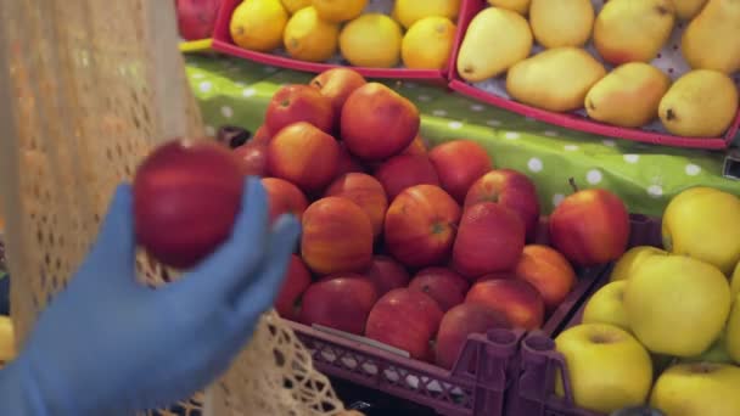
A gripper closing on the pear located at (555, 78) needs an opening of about 6.3 cm.
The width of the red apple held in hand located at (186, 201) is 7.5 cm.
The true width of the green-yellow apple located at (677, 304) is 8.0 cm.
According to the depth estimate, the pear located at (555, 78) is 129.4 cm from the camera.
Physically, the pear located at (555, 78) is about 10.1 cm in length.
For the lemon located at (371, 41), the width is 5.7 cm.
